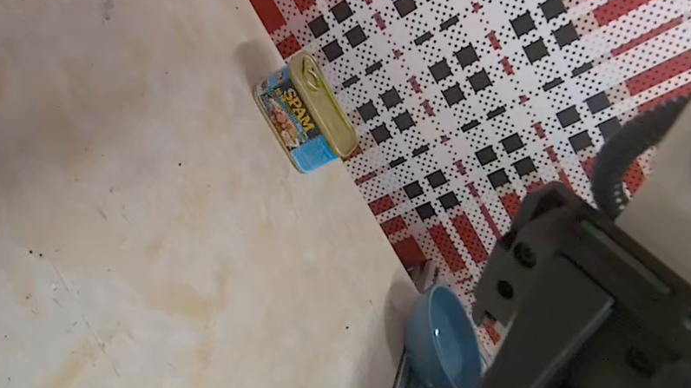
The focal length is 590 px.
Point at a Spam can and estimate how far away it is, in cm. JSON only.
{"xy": [305, 115], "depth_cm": 54.4}
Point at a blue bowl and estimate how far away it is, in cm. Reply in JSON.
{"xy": [444, 346], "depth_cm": 62.9}
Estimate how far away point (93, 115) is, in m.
0.383
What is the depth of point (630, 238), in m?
0.175
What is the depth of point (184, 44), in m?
0.491
